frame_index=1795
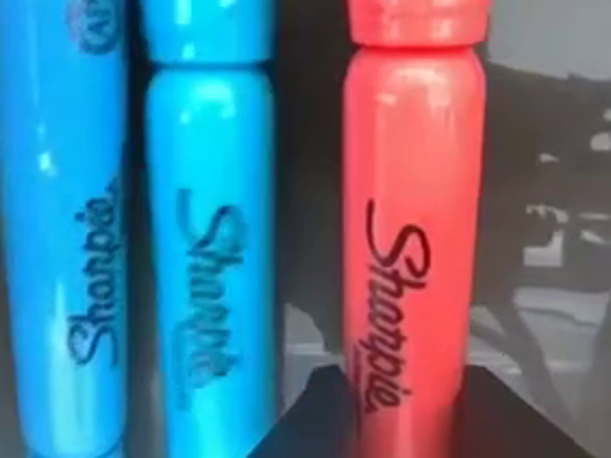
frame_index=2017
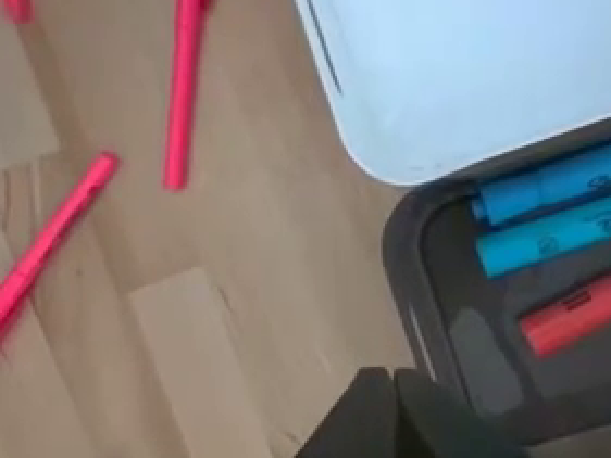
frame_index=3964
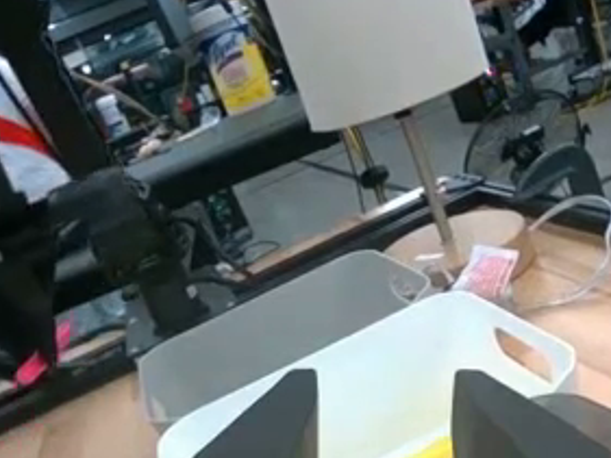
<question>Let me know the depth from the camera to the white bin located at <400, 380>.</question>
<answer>38.1 cm</answer>
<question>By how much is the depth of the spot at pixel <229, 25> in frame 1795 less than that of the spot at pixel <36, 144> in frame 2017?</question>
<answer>26.6 cm</answer>
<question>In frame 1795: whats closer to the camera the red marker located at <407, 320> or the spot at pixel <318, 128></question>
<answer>The red marker located at <407, 320></answer>
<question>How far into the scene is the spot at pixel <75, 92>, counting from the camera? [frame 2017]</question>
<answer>35.2 cm</answer>
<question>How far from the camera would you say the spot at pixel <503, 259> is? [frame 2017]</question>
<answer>30.0 cm</answer>
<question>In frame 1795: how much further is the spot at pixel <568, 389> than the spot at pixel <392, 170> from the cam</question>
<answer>3.8 cm</answer>
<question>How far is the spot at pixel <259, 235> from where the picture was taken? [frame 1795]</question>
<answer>10.1 cm</answer>
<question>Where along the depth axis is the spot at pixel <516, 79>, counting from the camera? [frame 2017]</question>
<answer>31.6 cm</answer>
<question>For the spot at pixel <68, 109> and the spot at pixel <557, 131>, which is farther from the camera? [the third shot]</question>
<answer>The spot at pixel <557, 131></answer>
